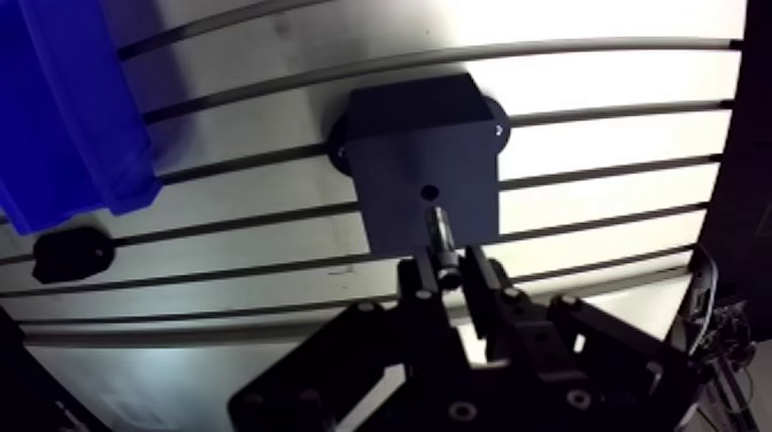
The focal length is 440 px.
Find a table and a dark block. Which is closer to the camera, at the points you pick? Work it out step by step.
Table: pixel (609, 70), depth ≈ 24.9 cm
Dark block: pixel (419, 149), depth ≈ 21.1 cm
Depths: 21.1 < 24.9
Answer: dark block
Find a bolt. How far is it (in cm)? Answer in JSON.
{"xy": [439, 230], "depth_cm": 18.9}
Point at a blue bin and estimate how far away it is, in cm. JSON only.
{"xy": [59, 102], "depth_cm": 18.3}
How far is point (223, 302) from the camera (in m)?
0.385
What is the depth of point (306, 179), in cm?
30.6
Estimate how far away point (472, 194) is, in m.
0.227
